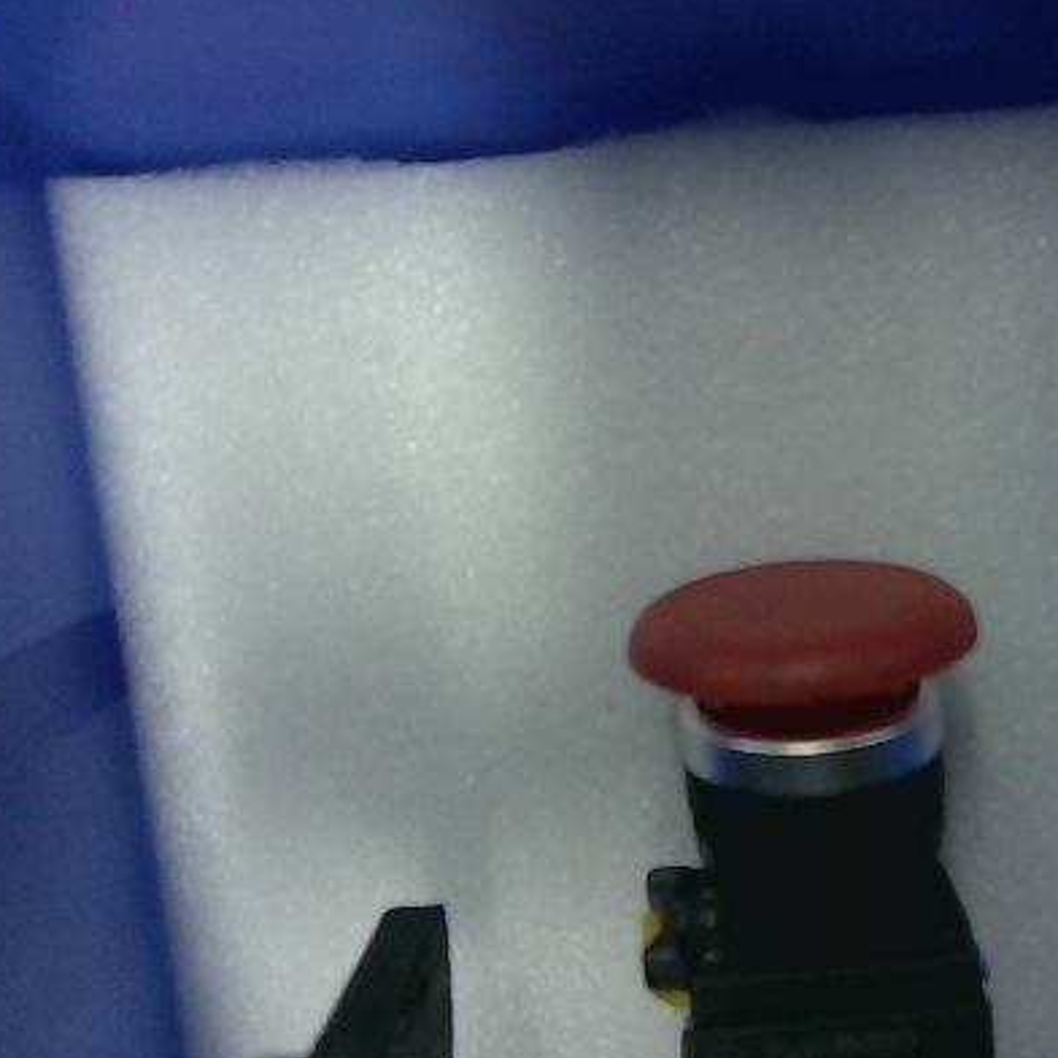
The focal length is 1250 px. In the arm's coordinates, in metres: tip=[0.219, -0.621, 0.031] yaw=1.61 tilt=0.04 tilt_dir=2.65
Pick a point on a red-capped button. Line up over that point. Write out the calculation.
Red-capped button: at (813, 632)
Spot straight below the gripper: (800, 945)
Offset right in the image ~ 0.000 m
Offset up in the image ~ 0.045 m
Image right, in the arm's axes = (cos(yaw), sin(yaw)) = (cos(1.61), sin(1.61)) = (-0.039, 0.999)
Image up, in the arm's axes = (-sin(yaw), cos(yaw)) = (-0.999, -0.039)
Move = offset right * image right + offset up * image up = 0.000 * (-0.039, 0.999) + 0.045 * (-0.999, -0.039) = (-0.045, -0.002) m
Goal = tip + move = (0.219, -0.621) + (-0.045, -0.002) = (0.174, -0.623) m
Distance to move = sqrt((-0.045)**2 + (-0.002)**2) = 0.045 m
Lined up already (within 0.02 m)? 0.045 >= 0.02, so no
